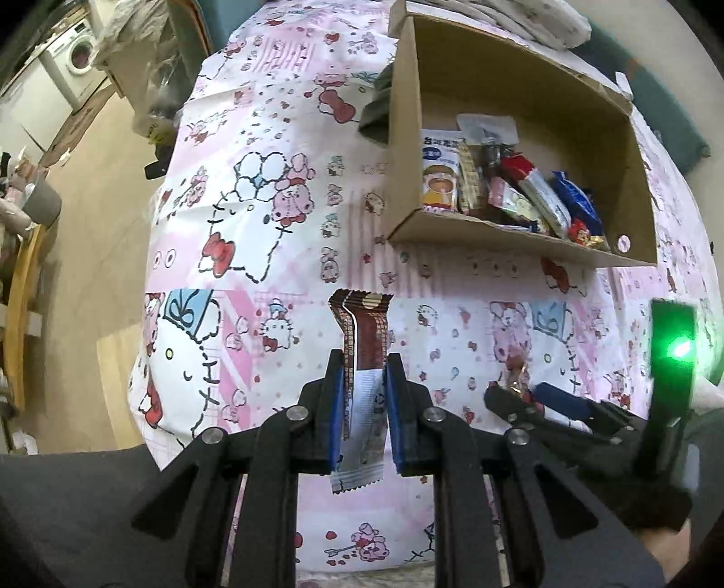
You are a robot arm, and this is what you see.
If I'm looking through this camera, how far away is the surface at x=486, y=350? No need to be exact. Don't use digits.
two hundred sixteen millimetres

Which one is farther, camera-wise: the surface at x=368, y=209 or the surface at x=350, y=325?
the surface at x=368, y=209

What distance is the surface at x=265, y=312 from the camera at? No need to be exact. Don't use digits.
two hundred one millimetres

How far into the scene is the surface at x=536, y=309, counting from the camera? No need to be exact. Don't use digits.
two hundred thirty-four millimetres

dist the surface at x=486, y=350 to the surface at x=287, y=503? No need to be exact. Don't use digits.
two hundred eight millimetres

